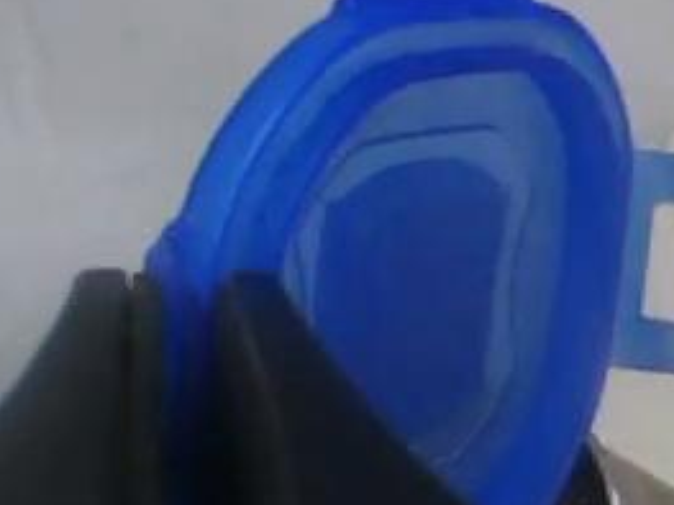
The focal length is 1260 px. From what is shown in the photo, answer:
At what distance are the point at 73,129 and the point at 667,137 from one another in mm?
258

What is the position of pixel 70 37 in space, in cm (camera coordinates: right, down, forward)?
(-8.7, -7.0, 40.2)

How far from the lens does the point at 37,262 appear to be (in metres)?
0.42

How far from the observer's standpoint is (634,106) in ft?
1.74

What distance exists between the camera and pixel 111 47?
1.345 ft

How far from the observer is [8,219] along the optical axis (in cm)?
40.9

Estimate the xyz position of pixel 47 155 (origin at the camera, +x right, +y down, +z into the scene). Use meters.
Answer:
(-0.095, -0.031, 0.410)

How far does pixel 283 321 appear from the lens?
106 mm

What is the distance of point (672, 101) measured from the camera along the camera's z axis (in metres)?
0.54

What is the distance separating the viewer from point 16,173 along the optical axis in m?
0.41

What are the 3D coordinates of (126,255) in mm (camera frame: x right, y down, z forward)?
(-72, 1, 433)

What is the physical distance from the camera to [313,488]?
0.08 meters

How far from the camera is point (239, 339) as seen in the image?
0.335 feet
